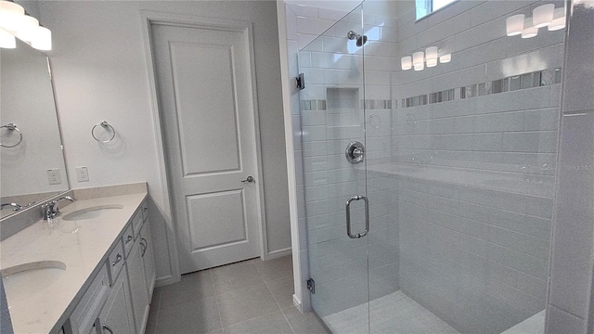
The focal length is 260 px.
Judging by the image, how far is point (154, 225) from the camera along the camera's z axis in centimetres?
228

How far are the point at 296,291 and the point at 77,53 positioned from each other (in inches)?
96.4

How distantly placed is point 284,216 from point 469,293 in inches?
66.1

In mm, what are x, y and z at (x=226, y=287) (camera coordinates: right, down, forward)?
(-612, 1049, 2258)

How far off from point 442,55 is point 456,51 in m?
0.09

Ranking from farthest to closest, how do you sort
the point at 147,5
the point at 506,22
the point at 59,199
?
the point at 147,5
the point at 59,199
the point at 506,22

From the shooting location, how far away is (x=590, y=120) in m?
0.37

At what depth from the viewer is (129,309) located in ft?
4.48

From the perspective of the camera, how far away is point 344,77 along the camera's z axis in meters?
1.80

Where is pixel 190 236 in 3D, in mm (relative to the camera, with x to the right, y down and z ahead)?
(-1017, 662, 2477)

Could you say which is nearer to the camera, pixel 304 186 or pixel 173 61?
pixel 304 186

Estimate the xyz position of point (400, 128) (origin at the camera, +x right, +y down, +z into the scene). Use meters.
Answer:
(0.78, -0.29, 1.96)

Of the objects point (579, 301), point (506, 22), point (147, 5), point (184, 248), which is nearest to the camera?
point (579, 301)

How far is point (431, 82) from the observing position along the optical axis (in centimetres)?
175

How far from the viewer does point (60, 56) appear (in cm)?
191

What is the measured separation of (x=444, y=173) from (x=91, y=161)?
2.65 meters

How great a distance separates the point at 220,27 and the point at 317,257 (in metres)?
2.14

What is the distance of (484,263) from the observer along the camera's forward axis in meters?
1.51

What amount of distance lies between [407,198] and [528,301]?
2.84 feet

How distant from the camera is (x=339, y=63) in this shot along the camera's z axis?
1.77 meters

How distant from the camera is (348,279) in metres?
1.88

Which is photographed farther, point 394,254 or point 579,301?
point 394,254
